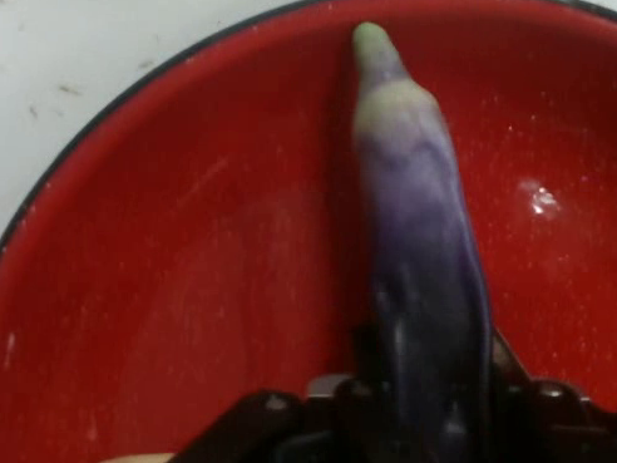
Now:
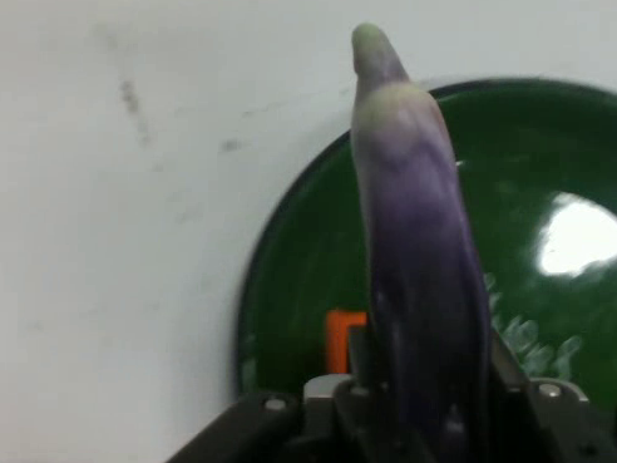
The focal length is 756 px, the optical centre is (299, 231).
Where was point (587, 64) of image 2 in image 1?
out of view
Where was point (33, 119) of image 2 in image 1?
out of view
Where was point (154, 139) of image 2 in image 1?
out of view
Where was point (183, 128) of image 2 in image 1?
out of view
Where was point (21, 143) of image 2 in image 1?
out of view
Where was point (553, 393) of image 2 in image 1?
on the gripper
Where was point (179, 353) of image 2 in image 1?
out of view
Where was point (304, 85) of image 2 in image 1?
out of view
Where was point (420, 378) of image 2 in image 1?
moved
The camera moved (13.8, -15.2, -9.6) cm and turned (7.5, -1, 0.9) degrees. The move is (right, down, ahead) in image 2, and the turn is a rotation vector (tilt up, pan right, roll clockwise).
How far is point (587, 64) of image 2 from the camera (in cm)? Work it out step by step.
Same point in image 1: out of view, so can't triangulate
Depth by eye ~ 35.2 cm
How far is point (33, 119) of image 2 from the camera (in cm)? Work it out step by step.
Same point in image 1: out of view, so can't triangulate
Depth by eye ~ 38.8 cm
